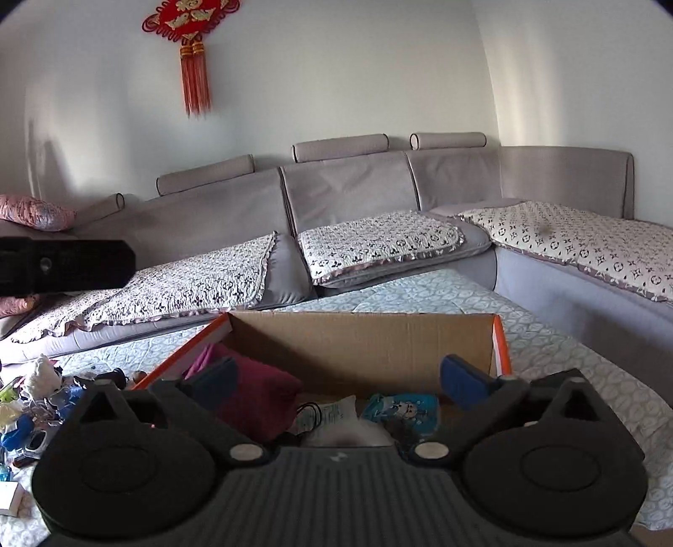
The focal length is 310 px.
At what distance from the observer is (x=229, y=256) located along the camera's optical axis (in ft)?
4.090

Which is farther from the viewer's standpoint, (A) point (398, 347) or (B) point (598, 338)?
(B) point (598, 338)

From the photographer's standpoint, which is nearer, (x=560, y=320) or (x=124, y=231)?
(x=560, y=320)

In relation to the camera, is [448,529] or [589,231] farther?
[589,231]

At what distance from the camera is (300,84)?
58.83 inches

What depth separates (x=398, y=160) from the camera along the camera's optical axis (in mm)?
1671

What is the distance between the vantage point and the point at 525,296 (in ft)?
3.336

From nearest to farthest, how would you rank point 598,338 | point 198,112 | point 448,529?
point 448,529
point 598,338
point 198,112

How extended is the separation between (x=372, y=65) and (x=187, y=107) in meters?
1.096

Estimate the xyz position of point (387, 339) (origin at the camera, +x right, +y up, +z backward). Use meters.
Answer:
(0.040, -0.045, -0.271)

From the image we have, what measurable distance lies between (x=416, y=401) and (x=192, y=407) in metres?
0.237

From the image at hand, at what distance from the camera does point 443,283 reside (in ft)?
1.848

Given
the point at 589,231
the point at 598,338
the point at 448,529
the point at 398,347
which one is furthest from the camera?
the point at 589,231

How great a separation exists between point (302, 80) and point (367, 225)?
37.66 inches

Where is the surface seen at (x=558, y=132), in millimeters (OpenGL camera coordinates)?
(1274, 910, -1344)

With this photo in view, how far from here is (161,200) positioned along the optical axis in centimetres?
143.9

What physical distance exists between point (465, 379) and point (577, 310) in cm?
97.5

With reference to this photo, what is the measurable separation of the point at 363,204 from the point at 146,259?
1.232 metres

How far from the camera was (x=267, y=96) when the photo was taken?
147.7cm

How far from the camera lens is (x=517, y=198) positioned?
161.1 cm

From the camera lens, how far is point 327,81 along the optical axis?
152.0 centimetres

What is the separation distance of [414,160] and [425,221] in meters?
0.617

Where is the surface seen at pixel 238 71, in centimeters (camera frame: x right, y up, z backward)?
(-57.2, 120.6, -138.6)
